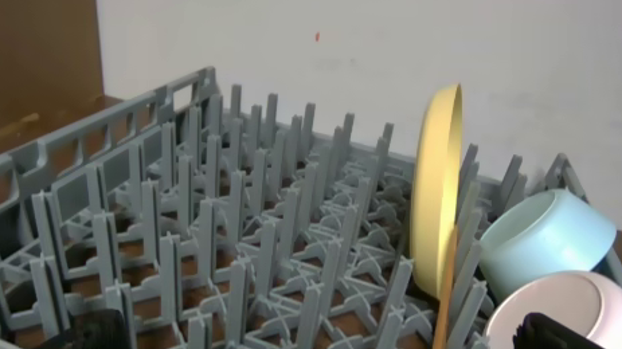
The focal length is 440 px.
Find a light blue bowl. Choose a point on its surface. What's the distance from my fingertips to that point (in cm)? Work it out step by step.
Where the fingertips would meet: pixel (318, 336), depth: about 9.5 cm
Light blue bowl: pixel (551, 236), depth: about 33.8 cm
Ahead = object depth - fingertip depth = 33.8 - 9.5 = 24.3 cm
Right of the fingertips: about 17.9 cm
Down from the fingertips: about 0.9 cm
Straight-line distance = sqrt(ahead^2 + right^2 + down^2) = sqrt(24.3^2 + 17.9^2 + 0.9^2) = 30.2 cm
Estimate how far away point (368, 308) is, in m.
0.376
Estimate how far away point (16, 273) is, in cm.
35.2
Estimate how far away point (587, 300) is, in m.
0.268
